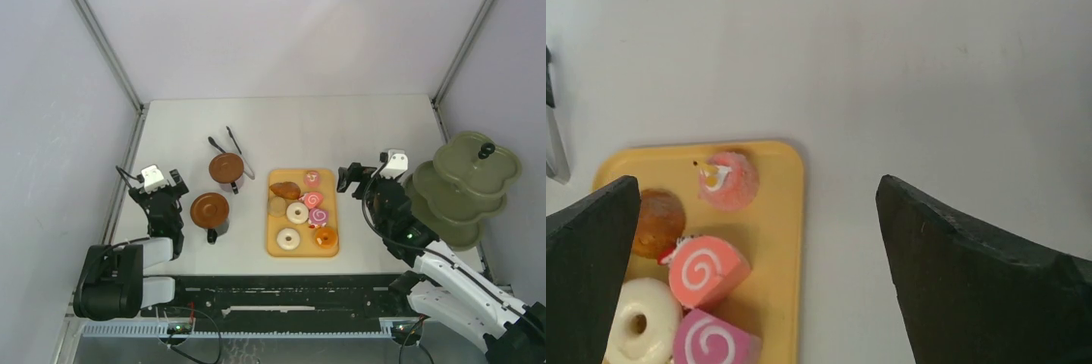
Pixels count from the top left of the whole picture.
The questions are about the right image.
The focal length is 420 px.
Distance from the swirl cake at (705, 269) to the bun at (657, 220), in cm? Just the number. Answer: 7.4
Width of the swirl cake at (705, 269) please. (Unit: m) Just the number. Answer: 0.059
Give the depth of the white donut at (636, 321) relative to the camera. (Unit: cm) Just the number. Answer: 33.5
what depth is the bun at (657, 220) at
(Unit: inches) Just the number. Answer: 14.7
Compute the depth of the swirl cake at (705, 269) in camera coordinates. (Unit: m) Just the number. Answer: 0.327
